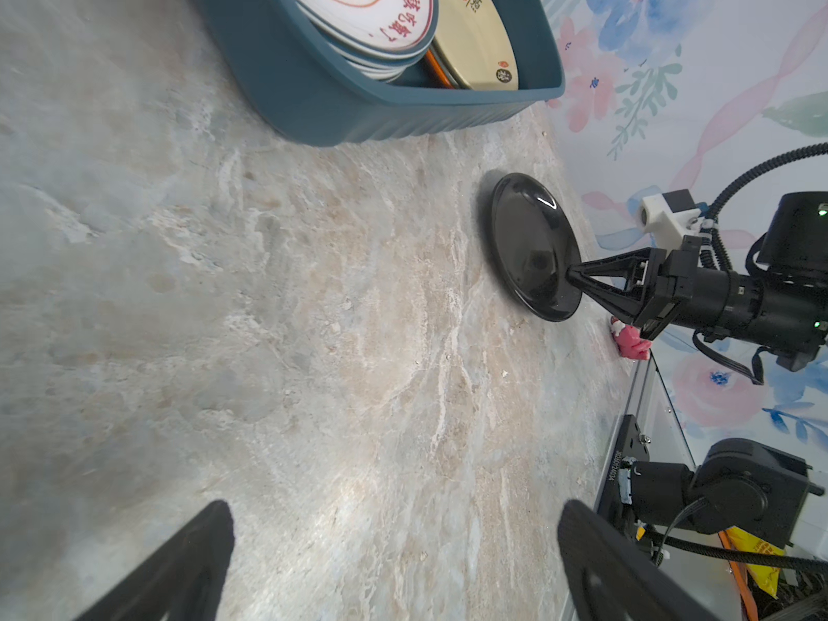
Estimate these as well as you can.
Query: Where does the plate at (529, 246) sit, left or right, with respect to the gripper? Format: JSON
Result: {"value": "right"}
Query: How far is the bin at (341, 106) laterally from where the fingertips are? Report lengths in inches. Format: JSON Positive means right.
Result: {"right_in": -1.1}
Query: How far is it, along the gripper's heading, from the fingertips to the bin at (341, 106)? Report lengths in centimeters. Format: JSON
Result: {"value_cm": 12.8}
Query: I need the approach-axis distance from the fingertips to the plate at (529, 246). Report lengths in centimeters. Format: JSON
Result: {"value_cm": 31.0}
